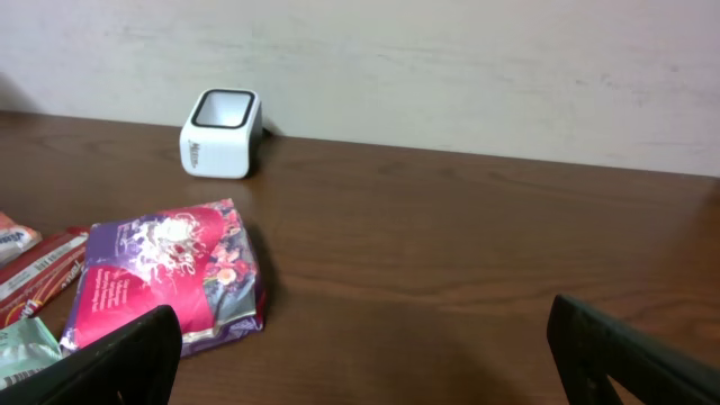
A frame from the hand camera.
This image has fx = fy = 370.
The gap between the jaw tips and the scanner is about 41.8 cm.
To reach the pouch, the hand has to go left.
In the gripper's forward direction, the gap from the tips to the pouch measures 13.1 cm.
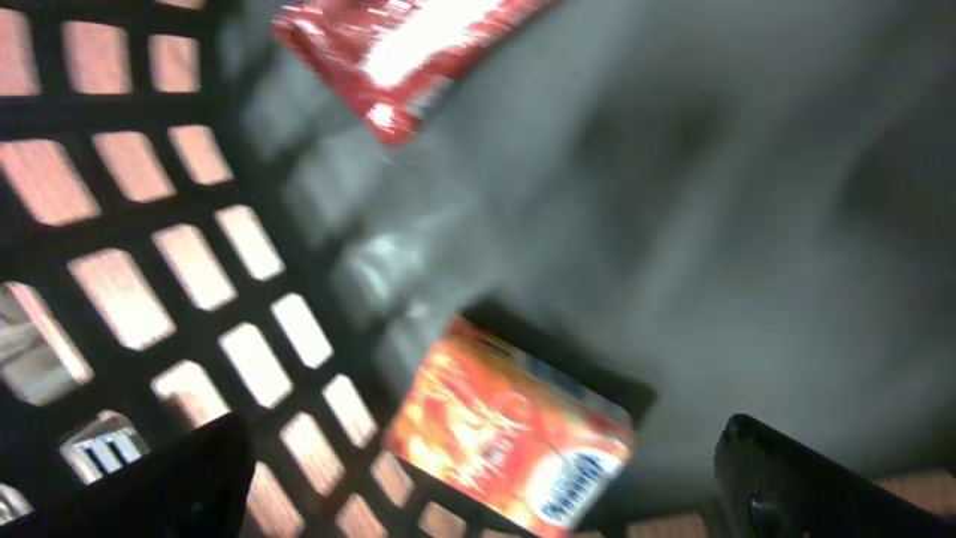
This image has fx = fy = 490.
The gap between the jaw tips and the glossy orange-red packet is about 6.8 cm.
